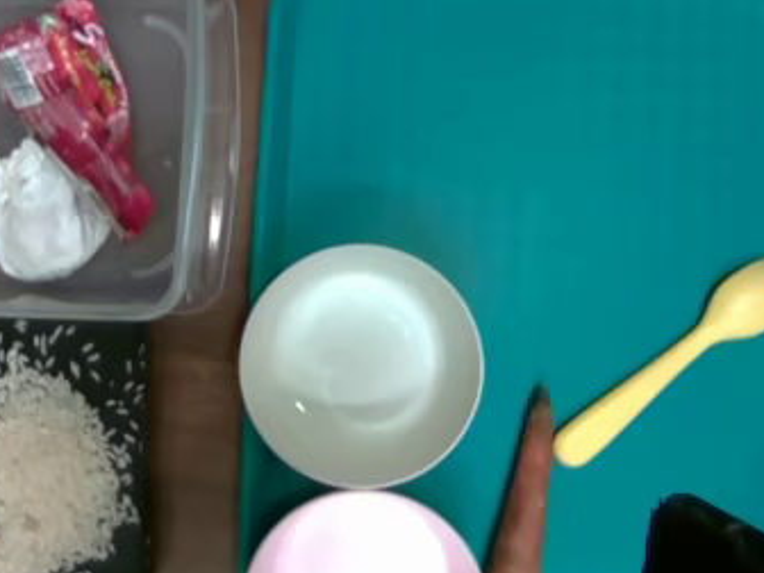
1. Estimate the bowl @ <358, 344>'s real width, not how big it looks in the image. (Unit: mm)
roughly 127 millimeters
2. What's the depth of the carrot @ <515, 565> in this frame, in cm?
roughly 38.3 centimeters
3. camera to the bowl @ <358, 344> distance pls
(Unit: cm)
roughly 40.9 centimeters
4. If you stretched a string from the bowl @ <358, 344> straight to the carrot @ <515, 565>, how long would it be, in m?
roughly 0.140 meters
